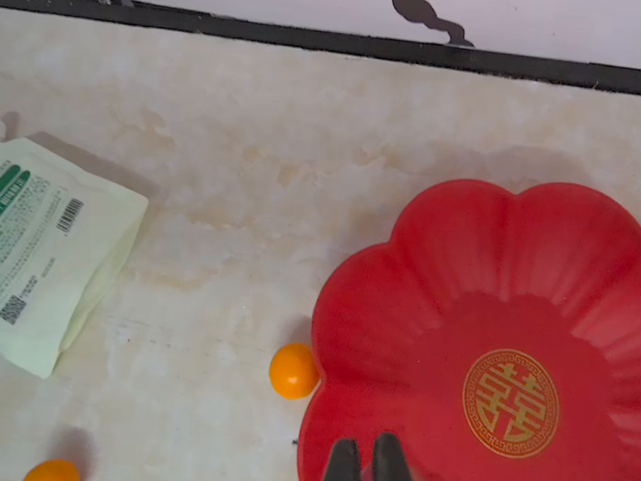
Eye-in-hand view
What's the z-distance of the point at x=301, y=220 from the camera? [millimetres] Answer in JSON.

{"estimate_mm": 370}

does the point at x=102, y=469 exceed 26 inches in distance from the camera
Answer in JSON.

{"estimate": false}

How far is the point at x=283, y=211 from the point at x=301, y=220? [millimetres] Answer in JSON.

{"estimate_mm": 17}

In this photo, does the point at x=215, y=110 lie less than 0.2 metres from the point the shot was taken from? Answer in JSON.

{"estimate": false}

